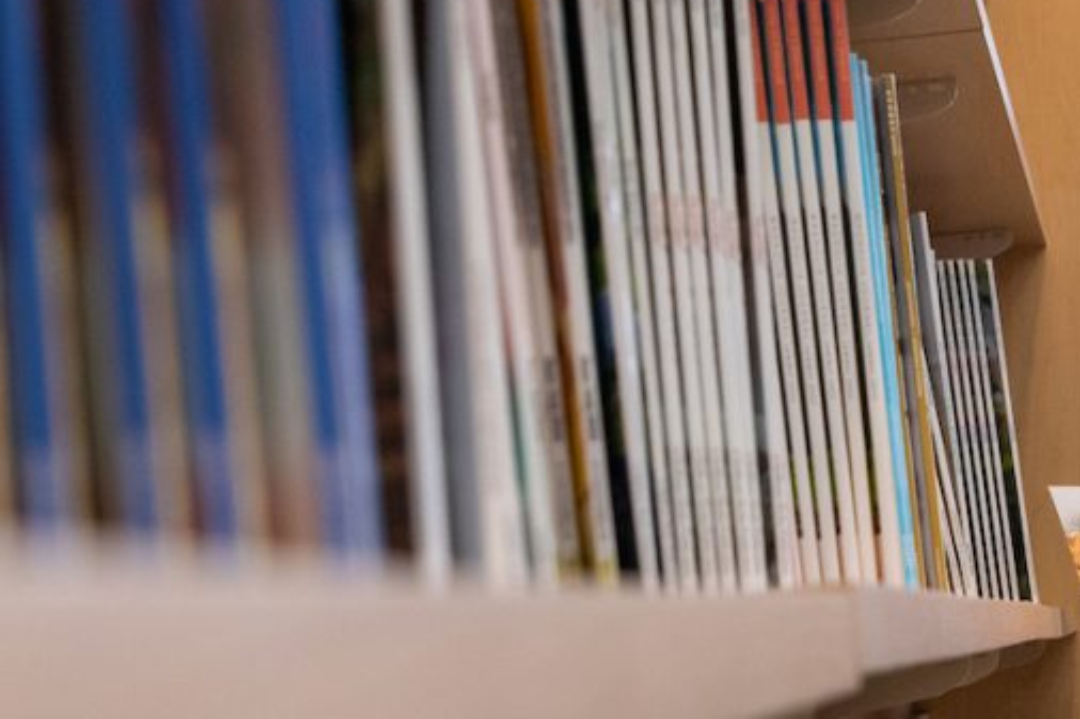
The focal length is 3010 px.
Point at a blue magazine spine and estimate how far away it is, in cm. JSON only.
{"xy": [884, 314], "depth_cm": 149.0}
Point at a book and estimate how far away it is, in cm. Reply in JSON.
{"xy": [598, 163], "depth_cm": 105.3}
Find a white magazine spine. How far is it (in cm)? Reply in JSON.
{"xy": [575, 218], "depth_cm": 101.6}
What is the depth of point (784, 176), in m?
1.380
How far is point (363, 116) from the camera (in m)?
0.829
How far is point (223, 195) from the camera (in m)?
0.790
